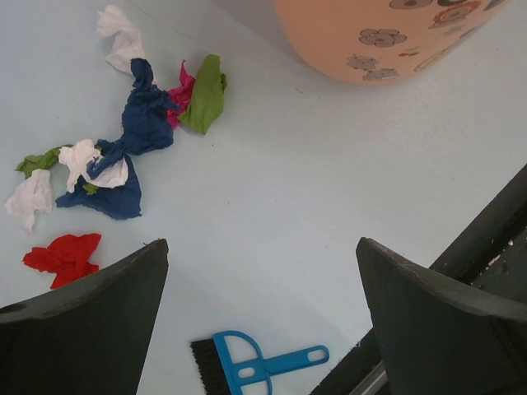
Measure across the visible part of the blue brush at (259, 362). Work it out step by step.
True size ≈ 15.2 cm
Edges: (197, 362), (325, 362)
Apparent size = 325 - 197 = 128 px
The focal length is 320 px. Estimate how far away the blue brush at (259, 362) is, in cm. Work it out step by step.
Distance = focal length × true size / apparent size = 320 × 15.2 / 128 = 38.0 cm
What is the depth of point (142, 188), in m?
0.393
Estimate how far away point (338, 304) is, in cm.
36.3
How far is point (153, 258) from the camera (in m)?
0.134
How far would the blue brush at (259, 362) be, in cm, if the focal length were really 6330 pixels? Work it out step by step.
Distance = focal length × true size / apparent size = 6330 × 15.2 / 128 = 751.7 cm
